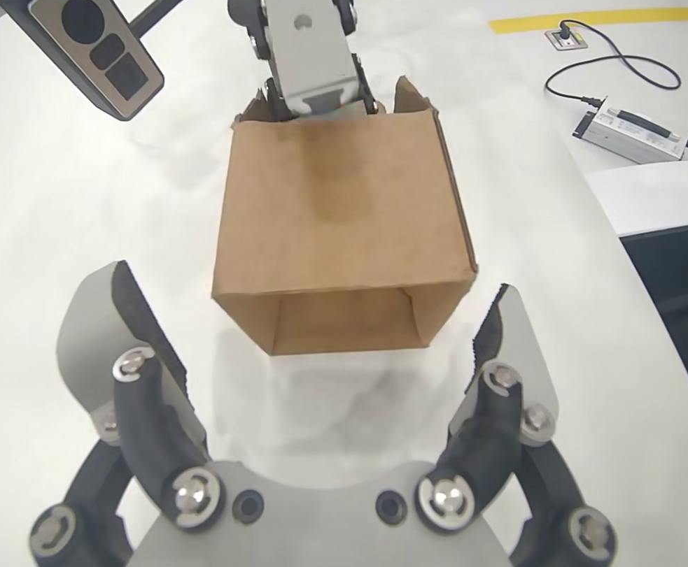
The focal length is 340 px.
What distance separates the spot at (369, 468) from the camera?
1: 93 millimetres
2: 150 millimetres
2
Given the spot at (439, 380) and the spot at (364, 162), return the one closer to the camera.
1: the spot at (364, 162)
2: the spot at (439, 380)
1
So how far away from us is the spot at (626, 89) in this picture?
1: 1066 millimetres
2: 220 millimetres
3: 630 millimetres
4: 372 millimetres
1
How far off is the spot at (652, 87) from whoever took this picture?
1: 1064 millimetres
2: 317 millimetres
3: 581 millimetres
1
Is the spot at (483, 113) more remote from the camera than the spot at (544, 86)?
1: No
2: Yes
1
